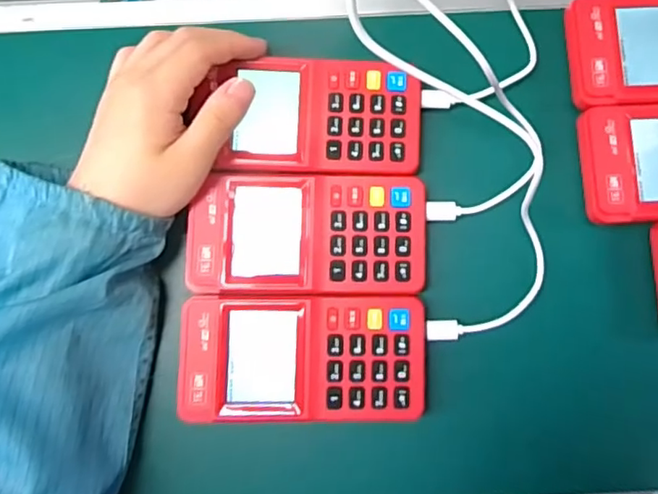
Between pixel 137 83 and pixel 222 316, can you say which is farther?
pixel 222 316

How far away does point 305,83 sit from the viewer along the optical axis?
0.344 meters

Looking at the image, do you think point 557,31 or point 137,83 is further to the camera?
point 557,31

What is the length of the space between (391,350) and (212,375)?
3.91 inches

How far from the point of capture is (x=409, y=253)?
0.334 m

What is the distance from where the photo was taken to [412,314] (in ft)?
1.092

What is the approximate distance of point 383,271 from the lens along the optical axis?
1.099 ft

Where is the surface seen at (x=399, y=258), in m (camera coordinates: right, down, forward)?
(0.042, 0.007, 0.335)

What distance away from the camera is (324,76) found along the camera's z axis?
342 mm

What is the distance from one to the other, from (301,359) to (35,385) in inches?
5.19

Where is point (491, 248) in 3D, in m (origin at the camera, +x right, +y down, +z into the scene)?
(0.098, 0.001, 0.341)

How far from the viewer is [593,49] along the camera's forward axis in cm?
32.4

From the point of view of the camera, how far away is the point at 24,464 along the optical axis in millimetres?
303

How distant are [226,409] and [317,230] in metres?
0.109

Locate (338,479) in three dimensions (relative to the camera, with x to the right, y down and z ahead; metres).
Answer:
(0.007, 0.140, 0.369)

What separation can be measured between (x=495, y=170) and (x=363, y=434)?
0.585ft

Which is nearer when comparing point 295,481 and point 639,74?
point 639,74

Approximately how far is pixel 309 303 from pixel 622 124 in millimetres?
209

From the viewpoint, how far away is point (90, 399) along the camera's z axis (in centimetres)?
33.3

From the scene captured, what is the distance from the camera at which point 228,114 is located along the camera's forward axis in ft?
1.023

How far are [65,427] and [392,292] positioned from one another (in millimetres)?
180
